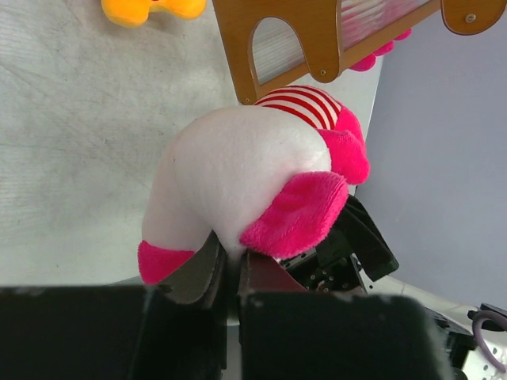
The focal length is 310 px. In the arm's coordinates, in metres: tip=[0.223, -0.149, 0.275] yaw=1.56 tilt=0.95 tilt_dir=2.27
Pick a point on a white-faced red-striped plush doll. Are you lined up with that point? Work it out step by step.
White-faced red-striped plush doll: pixel (259, 174)
Going straight down, the gripper lands at: (67, 152)
Error right in the picture ~ -0.011 m (as if seen from straight overhead; perspective puts the point's pixel right of the landing spot)
Error up in the picture ~ 0.034 m (as if seen from straight overhead; perspective puts the point's pixel below the landing spot)
Picture right, in the arm's axes = (cos(yaw), sin(yaw)) = (cos(1.56), sin(1.56)) = (0.011, 1.000)
Picture up, in the arm's axes = (-sin(yaw), cos(yaw)) = (-1.000, 0.011)
Move = error right * picture right + error up * picture up = -0.011 * (0.011, 1.000) + 0.034 * (-1.000, 0.011) = (-0.034, -0.011) m
Target = tip + move = (0.223, -0.149) + (-0.034, -0.011) = (0.189, -0.160) m
Distance to move = sqrt((-0.034)**2 + (-0.011)**2) = 0.036 m
Lined up (within 0.02 m)? 0.036 >= 0.02, so no
